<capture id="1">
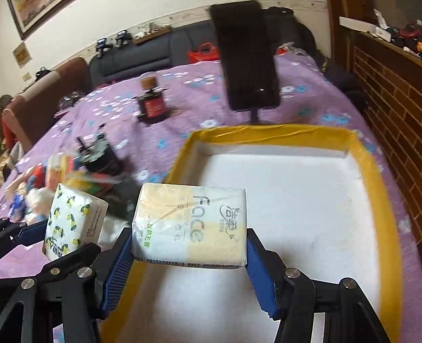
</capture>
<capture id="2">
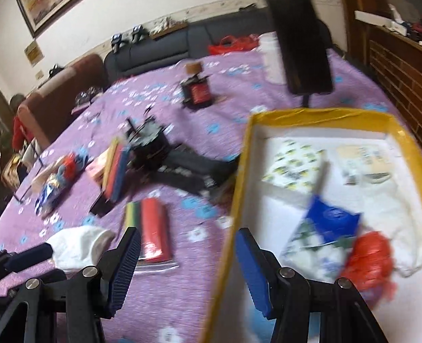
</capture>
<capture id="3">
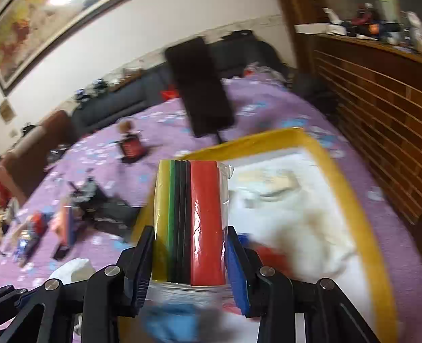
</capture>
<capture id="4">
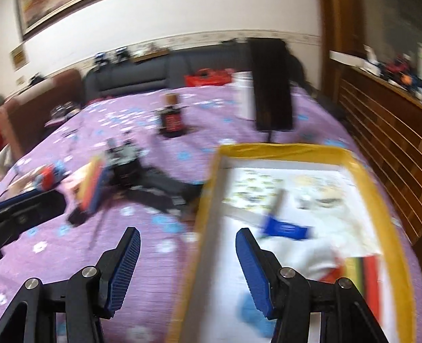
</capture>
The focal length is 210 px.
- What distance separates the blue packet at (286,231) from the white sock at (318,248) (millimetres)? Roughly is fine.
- 54 mm
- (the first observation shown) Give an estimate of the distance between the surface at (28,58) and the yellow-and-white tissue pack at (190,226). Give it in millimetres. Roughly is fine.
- 2881 mm
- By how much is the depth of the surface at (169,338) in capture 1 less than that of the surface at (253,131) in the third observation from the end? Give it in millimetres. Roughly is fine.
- 135 mm
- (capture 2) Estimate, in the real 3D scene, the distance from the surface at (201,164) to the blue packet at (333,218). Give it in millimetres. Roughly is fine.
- 148 mm
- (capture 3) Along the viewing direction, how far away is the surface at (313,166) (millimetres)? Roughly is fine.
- 265 mm
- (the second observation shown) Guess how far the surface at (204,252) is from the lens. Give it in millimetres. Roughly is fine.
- 194 mm
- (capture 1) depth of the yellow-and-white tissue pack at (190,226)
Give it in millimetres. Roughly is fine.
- 111 mm
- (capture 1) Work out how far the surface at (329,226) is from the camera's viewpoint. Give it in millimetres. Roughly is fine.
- 188 mm
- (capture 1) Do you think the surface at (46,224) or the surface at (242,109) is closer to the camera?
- The surface at (46,224)
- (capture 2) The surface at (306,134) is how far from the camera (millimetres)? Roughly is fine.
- 270 mm
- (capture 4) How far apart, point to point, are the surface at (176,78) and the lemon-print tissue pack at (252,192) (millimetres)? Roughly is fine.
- 1411 mm
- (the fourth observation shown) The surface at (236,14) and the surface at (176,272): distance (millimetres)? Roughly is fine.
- 1836 mm
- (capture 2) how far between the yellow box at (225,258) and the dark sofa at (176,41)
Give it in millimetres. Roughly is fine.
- 1582 mm
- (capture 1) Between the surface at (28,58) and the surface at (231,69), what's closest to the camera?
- The surface at (231,69)
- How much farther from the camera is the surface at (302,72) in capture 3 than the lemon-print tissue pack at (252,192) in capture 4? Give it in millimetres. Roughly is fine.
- 929 mm
